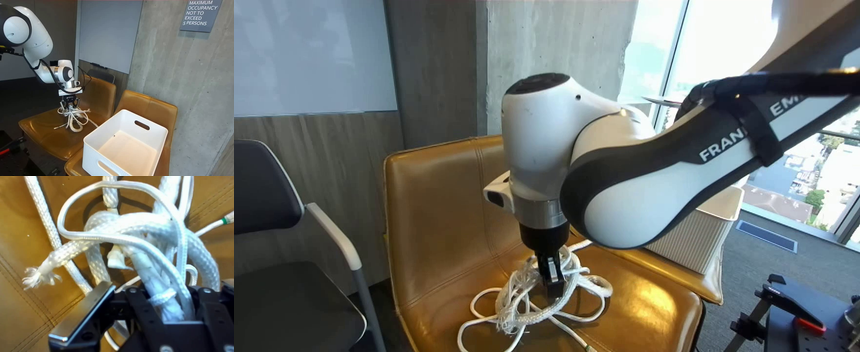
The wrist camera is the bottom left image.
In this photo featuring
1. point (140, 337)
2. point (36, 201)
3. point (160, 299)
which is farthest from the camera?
point (36, 201)

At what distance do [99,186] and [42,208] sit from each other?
0.08m

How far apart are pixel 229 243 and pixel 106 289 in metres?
0.17

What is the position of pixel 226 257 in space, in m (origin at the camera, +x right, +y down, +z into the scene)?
(0.136, -0.009, 0.216)

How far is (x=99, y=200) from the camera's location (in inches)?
8.91

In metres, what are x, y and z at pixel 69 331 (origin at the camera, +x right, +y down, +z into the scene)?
(-0.023, 0.033, 0.088)

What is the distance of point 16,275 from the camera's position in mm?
249

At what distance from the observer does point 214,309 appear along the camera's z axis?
0.10m

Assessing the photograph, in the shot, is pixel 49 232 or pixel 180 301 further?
pixel 49 232

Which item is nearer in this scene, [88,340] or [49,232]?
[88,340]

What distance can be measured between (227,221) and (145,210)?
0.10m

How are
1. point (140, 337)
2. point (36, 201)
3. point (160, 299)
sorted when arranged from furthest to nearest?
1. point (36, 201)
2. point (160, 299)
3. point (140, 337)

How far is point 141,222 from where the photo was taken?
0.14 m

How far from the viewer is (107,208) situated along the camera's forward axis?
0.23 meters

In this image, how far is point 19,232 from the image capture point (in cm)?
24.9

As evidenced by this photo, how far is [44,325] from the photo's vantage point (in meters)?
0.26

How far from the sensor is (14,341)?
0.762ft

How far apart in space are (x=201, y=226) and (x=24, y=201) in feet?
0.76

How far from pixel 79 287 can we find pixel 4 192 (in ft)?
0.52

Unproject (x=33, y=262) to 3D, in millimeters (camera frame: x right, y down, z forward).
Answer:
(-115, -2, 253)

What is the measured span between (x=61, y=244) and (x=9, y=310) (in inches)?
4.24

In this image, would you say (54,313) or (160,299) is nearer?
(160,299)

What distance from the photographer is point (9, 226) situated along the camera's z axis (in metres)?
0.25
